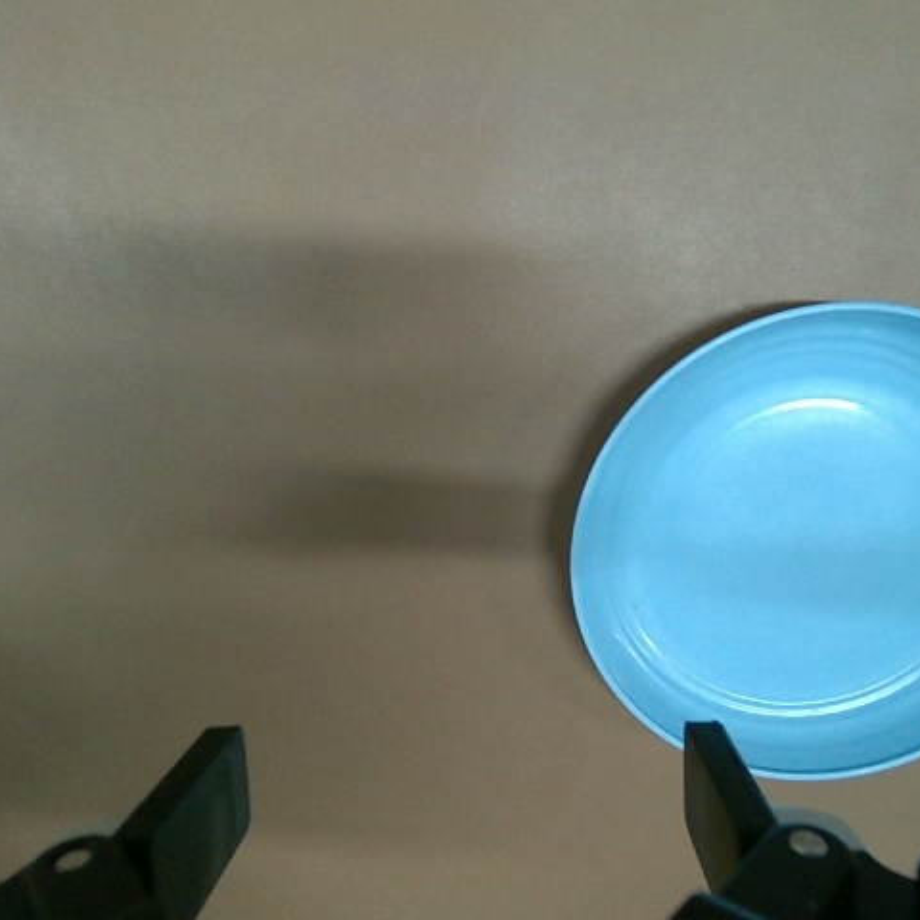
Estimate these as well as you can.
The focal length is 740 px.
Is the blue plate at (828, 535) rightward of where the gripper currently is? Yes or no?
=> Yes
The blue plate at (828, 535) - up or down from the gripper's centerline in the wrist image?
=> up
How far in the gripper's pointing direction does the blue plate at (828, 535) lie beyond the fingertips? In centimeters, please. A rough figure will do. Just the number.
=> 14
